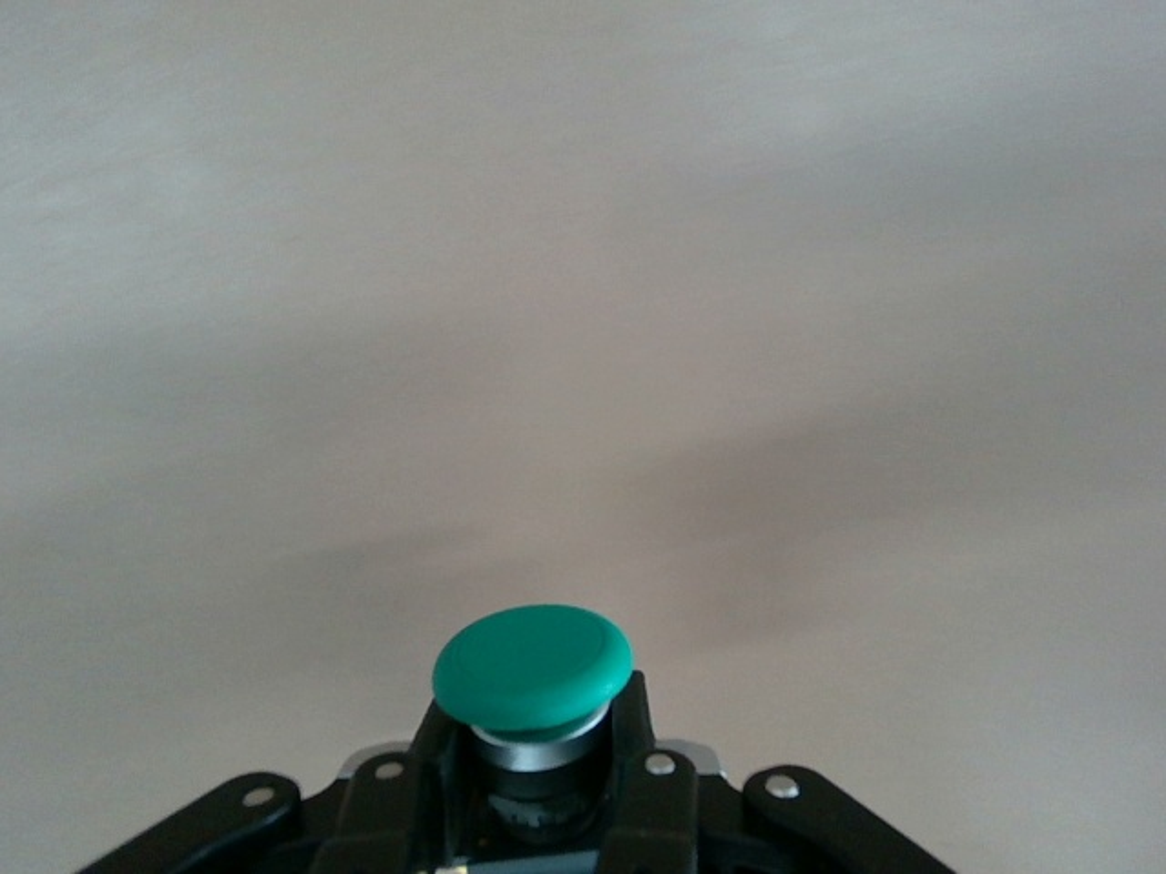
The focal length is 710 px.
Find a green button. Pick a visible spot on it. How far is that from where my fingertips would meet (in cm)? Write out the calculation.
Where the fingertips would meet: at (544, 711), depth: about 16.4 cm
Green button: at (529, 669), depth: about 12.9 cm
Forward = object depth - fingertip depth = 12.9 - 16.4 = -3.5 cm
Right of the fingertips: about -0.1 cm
Down from the fingertips: about -2.1 cm
Total distance = sqrt(forward^2 + right^2 + down^2) = sqrt((-3.5)^2 + (-0.1)^2 + (-2.1)^2) = 4.1 cm
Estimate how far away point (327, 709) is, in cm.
27.1
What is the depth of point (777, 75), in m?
0.206
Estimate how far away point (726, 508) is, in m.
0.255
